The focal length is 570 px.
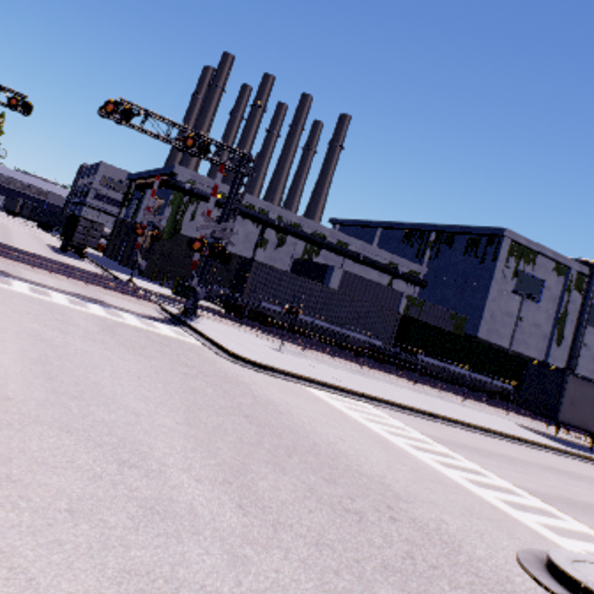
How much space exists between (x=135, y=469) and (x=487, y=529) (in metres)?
6.74

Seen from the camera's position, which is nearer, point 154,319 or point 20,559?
point 20,559

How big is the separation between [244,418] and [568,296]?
57.5 m

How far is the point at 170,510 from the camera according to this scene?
6785 mm

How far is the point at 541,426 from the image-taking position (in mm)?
43266

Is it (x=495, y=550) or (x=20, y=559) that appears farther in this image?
(x=495, y=550)

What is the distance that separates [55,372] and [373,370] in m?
27.7

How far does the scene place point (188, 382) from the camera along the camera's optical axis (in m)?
14.0

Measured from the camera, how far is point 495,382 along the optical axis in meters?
47.8

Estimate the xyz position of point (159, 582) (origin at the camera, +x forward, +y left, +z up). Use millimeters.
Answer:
(5310, 1217, -2411)

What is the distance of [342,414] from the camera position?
17687mm

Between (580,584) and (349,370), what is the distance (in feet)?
77.7

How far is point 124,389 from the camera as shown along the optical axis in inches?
437

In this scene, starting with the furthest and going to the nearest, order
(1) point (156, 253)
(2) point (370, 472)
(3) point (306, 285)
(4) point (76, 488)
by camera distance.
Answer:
(1) point (156, 253) > (3) point (306, 285) > (2) point (370, 472) > (4) point (76, 488)

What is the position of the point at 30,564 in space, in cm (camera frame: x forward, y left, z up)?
(478, 215, -210)

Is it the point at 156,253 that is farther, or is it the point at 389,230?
the point at 389,230

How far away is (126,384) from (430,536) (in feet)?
19.8

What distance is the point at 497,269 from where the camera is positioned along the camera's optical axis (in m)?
57.1

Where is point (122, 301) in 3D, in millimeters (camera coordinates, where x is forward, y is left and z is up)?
(26818, 8383, -125)

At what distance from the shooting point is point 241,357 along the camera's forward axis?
800 inches

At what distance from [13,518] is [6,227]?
6285cm

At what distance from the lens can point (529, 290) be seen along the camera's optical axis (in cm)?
6040

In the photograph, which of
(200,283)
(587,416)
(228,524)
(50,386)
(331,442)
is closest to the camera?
(228,524)
